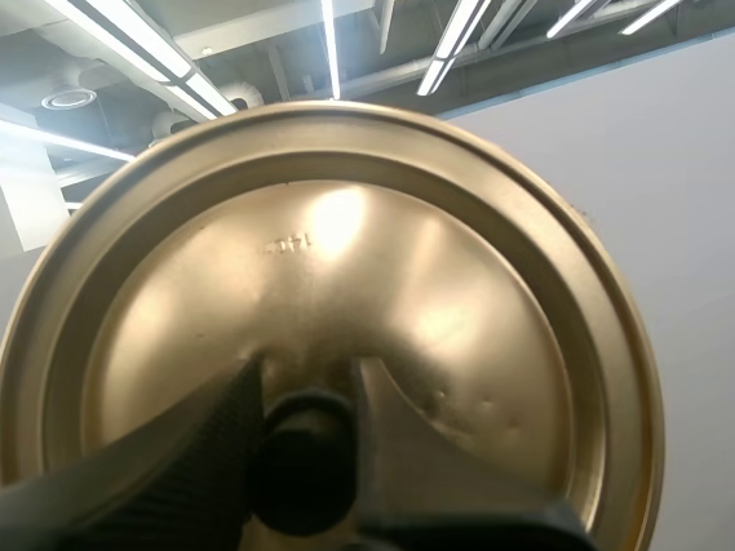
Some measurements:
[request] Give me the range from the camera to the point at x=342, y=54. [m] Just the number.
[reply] 4.86
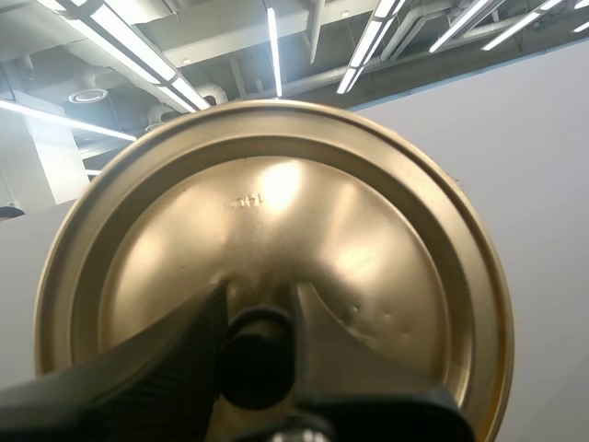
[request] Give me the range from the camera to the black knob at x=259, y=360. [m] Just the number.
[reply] 0.11
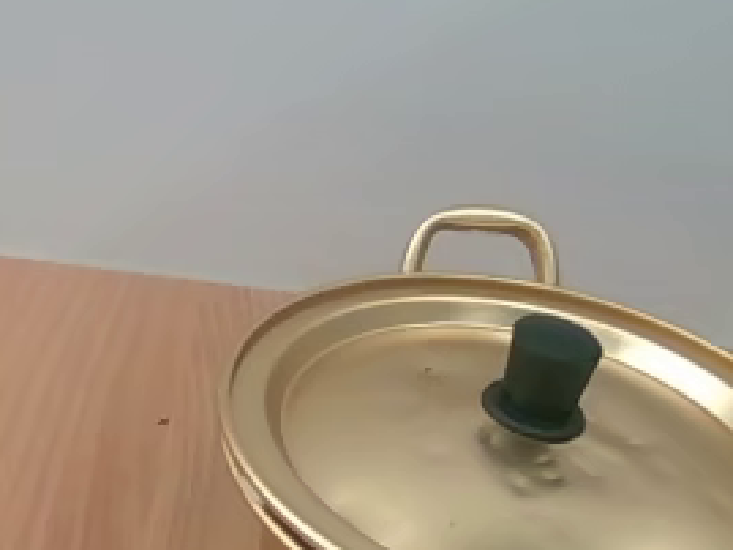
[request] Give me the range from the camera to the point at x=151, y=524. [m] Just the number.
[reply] 0.34
